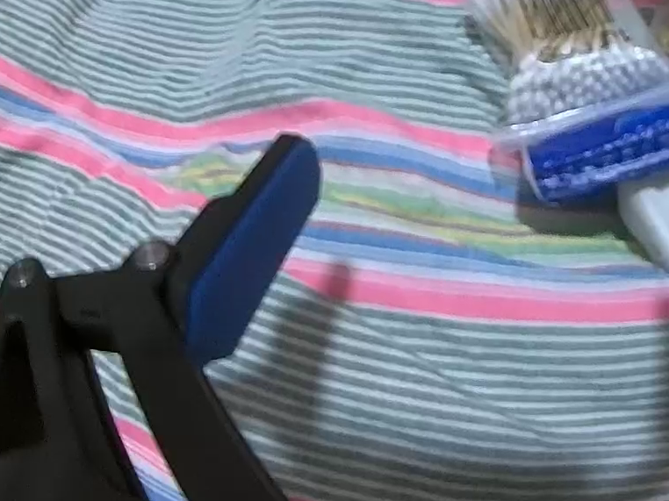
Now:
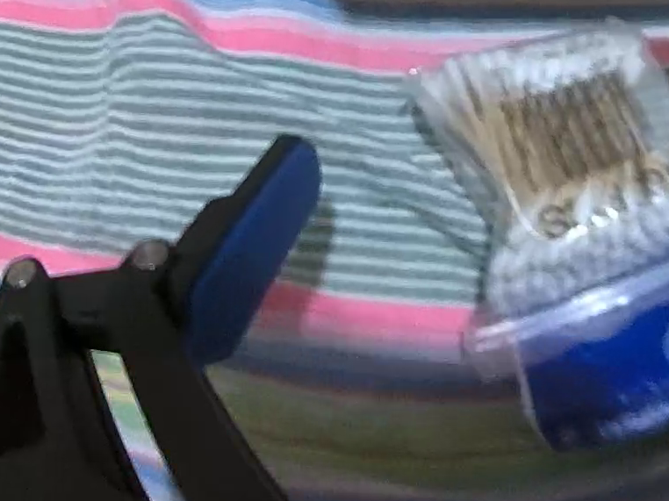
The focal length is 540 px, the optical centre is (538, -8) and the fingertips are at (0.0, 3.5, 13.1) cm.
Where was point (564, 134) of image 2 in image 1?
[557, 16]
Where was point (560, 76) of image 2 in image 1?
out of view
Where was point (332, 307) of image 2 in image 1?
[404, 129]
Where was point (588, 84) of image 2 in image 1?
out of view
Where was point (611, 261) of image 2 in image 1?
[585, 88]
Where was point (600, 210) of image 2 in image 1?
[576, 50]
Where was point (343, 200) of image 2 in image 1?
[416, 68]
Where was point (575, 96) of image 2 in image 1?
out of view
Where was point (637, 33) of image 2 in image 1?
out of view
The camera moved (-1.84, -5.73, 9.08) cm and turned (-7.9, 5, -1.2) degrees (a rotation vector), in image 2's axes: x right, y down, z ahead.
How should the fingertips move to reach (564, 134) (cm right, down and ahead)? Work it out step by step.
Same point in image 1: (557, 16)
Lens distortion: small
With the camera's turn undone = (557, 16) rotated by (7.9, -5, 1.2) degrees = (510, -59)
Shift in y = -59 - 134 = -193 px
Pixels from centre = -59 - (-8) = -51 px
Depth = (focal length · move down - pixels from centre · move ahead) / shift = (540 · (-5.73) - (-51) · 9.08) / (-193) = (-3094.2 - (-463.08)) / (-193) = -2631.12 / (-193) = 13.6 cm
Right of the camera = (x - centre x) · depth / focal length = (564 - 538) · 13.6 / 540 = 0.7 cm
Down from the camera = (y - centre y) · depth / focal length = (134 - (-8)) · 13.6 / 540 = 3.6 cm
Offset = (right, down, depth) - fingertips = (0.7, 3.6, 13.6) - (0.0, 3.5, 13.1) = (0.7, 0.1, 0.5) cm
Between the fingers? yes
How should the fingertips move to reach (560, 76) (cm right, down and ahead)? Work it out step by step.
Same point in image 1: out of view, so can't triangulate
Estimated depth ≈ 14.2 cm
Right of the camera = (x - centre x) · depth / focal length = (560 - 538) · 14.2 / 540 = 0.6 cm
Down from the camera = (y - centre y) · depth / focal length = (76 - (-8)) · 14.2 / 540 = 2.2 cm
Offset = (right, down, depth) - fingertips = (0.6, 2.2, 14.2) - (0.0, 3.5, 13.1) = (0.6, -1.3, 1.1) cm
Between the fingers? maybe
